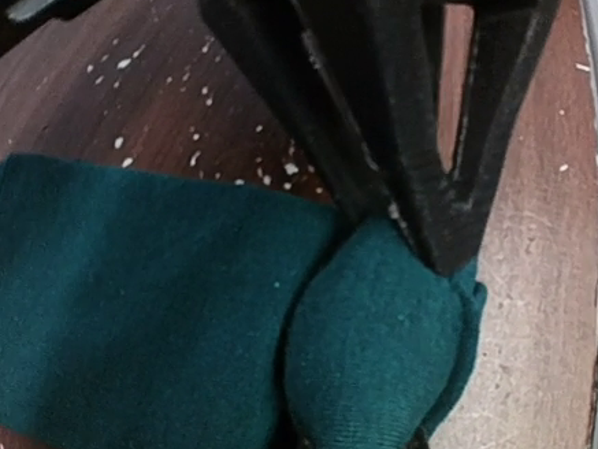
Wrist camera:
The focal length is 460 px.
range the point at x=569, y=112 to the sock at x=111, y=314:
16.8 centimetres.
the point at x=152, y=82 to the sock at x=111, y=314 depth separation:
4.4 centimetres.
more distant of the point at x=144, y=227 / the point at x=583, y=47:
The point at x=583, y=47.
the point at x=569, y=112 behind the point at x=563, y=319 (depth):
3.3 centimetres.
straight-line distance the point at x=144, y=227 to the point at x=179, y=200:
1.3 centimetres.
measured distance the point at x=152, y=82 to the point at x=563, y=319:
16.1 centimetres.
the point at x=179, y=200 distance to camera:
13.1 centimetres.
